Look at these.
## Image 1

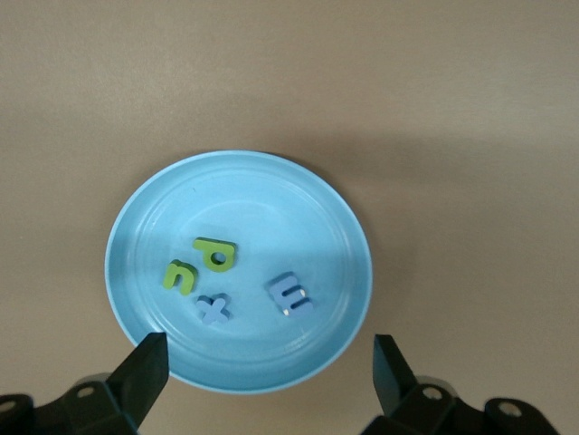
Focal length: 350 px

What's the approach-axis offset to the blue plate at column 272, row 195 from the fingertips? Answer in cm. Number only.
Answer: 10.9
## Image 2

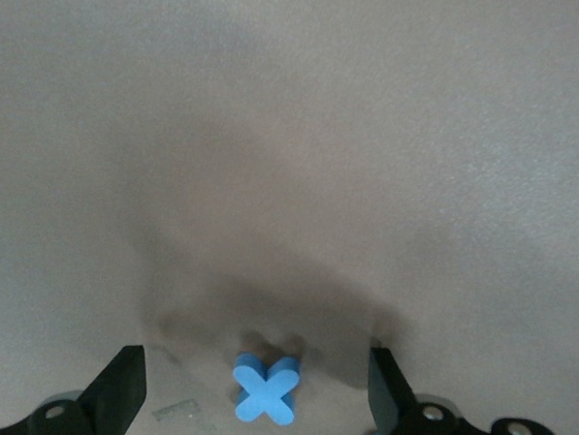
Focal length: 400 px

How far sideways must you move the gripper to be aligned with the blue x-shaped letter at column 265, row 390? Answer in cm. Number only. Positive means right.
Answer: 0.5
